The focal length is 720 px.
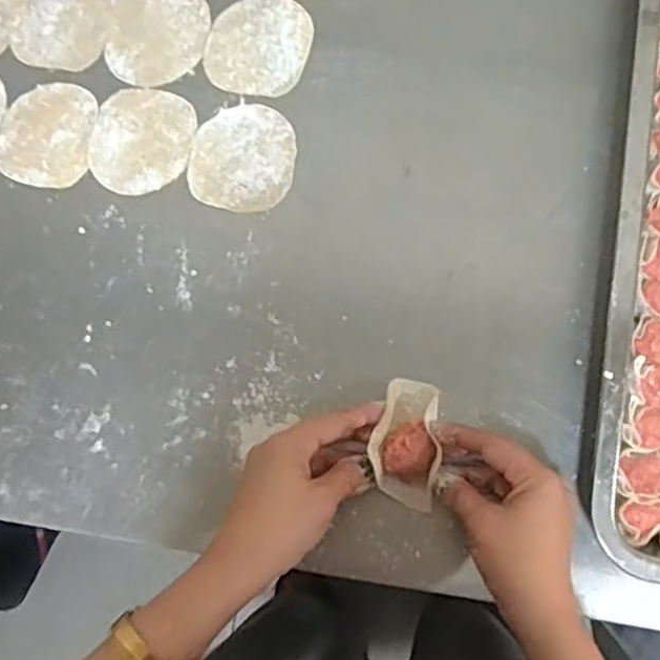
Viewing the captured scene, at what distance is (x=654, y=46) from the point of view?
0.48m

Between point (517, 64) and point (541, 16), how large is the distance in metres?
0.04

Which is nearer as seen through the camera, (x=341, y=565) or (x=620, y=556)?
(x=620, y=556)

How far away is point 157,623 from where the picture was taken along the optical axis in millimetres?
383

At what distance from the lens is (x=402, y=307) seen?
0.51m

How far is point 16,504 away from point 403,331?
29.3 centimetres

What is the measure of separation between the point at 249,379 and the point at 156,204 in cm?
15.1

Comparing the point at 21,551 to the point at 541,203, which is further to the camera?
the point at 21,551

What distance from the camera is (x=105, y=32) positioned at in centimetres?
57.2

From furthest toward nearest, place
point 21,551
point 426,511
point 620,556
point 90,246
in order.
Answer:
1. point 21,551
2. point 90,246
3. point 426,511
4. point 620,556

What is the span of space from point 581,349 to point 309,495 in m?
0.22

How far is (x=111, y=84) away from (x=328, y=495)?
357mm

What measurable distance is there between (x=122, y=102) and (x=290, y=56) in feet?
0.44

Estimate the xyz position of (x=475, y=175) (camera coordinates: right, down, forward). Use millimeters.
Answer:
(109, -115, 532)

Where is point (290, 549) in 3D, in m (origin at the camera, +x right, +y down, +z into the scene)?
(-0.022, 0.124, 0.411)

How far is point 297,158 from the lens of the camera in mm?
539

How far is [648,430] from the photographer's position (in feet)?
1.48

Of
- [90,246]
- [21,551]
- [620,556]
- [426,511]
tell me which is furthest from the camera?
[21,551]

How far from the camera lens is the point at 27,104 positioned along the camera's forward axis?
56.7 cm

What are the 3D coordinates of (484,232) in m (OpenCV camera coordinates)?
(0.112, -0.071, 0.519)

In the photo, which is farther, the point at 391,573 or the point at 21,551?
the point at 21,551

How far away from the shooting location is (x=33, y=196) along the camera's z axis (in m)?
0.55

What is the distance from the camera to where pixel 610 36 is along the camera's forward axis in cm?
54.6
